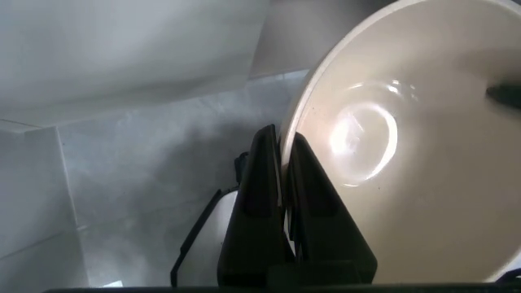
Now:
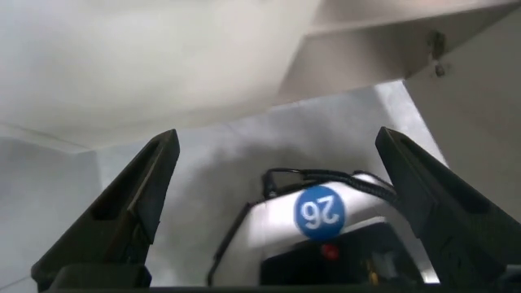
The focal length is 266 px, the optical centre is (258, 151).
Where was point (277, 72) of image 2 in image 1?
[245, 38]
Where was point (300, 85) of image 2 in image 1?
[283, 57]
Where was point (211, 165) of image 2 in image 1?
[184, 146]
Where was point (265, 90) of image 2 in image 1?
[236, 61]
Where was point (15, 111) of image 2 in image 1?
out of view
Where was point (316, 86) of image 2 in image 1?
[301, 58]
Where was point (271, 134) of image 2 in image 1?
[252, 112]
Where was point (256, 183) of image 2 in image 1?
[234, 165]
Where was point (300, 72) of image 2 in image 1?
[284, 41]
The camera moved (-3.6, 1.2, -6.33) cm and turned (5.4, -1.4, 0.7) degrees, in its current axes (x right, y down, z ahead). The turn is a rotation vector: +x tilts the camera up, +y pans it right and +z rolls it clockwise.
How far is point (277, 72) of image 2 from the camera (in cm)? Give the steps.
In image 1: (245, 38)
Lens distortion: small
Corrected for the turn = (245, 38) rotated by (-5.4, 1.4, -0.7) degrees = (251, 67)
Shift in x = 251 - 277 = -26 px
Pixels from centre = 251 - 258 = -7 px
Depth = (focal length * move right - pixels from centre * move ahead) / shift = (266 * (-3.6) - (-7) * (-6.33)) / (-26) = (-957.6 - 44.31) / (-26) = -1001.91 / (-26) = 38.5 cm
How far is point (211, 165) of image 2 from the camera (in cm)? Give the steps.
In image 1: (184, 146)
Lens distortion: small
Corrected for the turn = (184, 146) rotated by (-5.4, 1.4, -0.7) degrees = (191, 172)
Shift in x = 191 - 211 = -20 px
Pixels from centre = 191 - 258 = -67 px
Depth = (focal length * move right - pixels from centre * move ahead) / shift = (266 * (-3.6) - (-67) * (-6.33)) / (-20) = (-957.6 - 424.11) / (-20) = -1381.71 / (-20) = 69.1 cm
